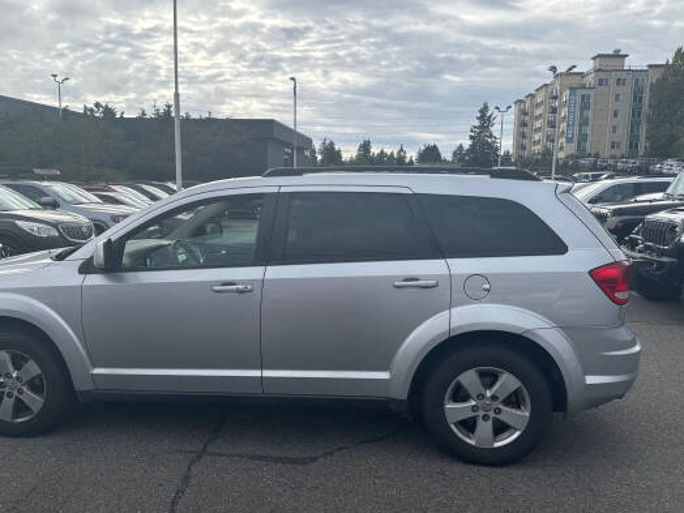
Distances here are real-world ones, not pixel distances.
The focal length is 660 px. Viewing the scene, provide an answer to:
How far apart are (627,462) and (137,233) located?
3.40 m

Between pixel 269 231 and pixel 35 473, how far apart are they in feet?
6.58

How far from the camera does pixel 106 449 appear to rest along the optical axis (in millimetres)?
4136

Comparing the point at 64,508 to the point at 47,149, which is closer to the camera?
the point at 64,508

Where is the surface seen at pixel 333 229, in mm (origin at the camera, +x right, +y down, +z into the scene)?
(-54, -171, 4114)

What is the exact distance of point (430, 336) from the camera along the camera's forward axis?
3.91 m

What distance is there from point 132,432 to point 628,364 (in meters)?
3.23

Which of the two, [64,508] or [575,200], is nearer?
[64,508]

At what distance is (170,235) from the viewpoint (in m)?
4.31

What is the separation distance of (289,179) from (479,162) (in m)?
7.34

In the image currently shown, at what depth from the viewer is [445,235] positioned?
404cm

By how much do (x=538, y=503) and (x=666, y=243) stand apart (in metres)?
5.84

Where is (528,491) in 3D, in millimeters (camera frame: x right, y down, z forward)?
(1037, 1313, 3692)

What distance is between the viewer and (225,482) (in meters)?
3.72

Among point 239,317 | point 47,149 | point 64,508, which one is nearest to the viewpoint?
point 64,508

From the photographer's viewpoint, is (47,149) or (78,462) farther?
(47,149)

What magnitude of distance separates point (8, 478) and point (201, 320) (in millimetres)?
1427

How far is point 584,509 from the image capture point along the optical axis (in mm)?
3506

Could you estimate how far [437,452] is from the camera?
4174 millimetres

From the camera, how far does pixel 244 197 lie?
167 inches

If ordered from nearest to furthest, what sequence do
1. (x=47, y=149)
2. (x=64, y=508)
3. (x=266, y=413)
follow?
(x=64, y=508) → (x=266, y=413) → (x=47, y=149)

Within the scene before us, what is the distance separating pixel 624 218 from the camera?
11.2 meters

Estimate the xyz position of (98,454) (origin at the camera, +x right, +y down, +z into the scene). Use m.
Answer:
(-1.53, 1.25, 4.05)
